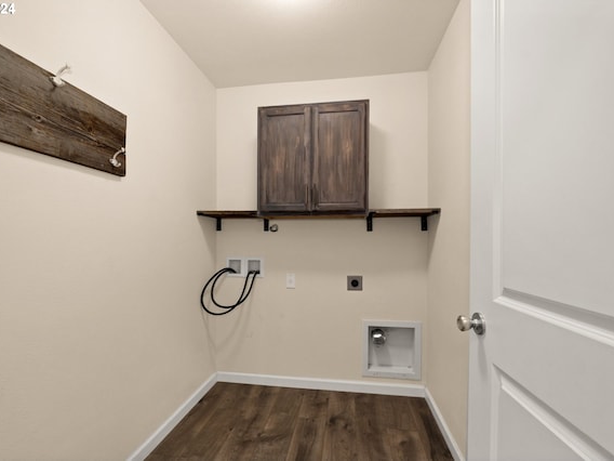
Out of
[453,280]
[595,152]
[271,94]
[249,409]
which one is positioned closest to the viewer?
[595,152]

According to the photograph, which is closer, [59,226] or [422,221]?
[59,226]

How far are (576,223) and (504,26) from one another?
1.76ft

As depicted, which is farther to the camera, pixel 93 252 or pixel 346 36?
pixel 346 36

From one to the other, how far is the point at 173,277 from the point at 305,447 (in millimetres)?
1300

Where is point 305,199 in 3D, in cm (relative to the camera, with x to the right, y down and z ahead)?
(-1, -21, 193)

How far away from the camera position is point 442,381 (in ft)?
5.76

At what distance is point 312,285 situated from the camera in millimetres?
2288

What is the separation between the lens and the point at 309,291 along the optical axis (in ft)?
7.50

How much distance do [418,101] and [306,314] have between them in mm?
1903

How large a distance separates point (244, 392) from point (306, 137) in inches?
78.2

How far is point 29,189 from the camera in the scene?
103 cm

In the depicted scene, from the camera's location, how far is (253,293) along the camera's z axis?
2.36m

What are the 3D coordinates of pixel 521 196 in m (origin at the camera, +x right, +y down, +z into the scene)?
(0.50, -0.08, 0.64)

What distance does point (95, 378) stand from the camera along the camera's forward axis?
1.28 meters

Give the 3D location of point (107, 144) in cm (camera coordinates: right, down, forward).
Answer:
(-94, -40, 134)

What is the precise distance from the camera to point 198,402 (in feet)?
6.84

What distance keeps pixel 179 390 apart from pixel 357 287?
144 centimetres

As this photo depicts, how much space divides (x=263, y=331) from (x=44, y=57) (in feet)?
6.72

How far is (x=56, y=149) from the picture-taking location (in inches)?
43.4

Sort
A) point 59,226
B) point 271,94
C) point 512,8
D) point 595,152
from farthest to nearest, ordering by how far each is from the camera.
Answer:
point 271,94 > point 59,226 > point 512,8 > point 595,152

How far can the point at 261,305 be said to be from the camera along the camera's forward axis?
234cm
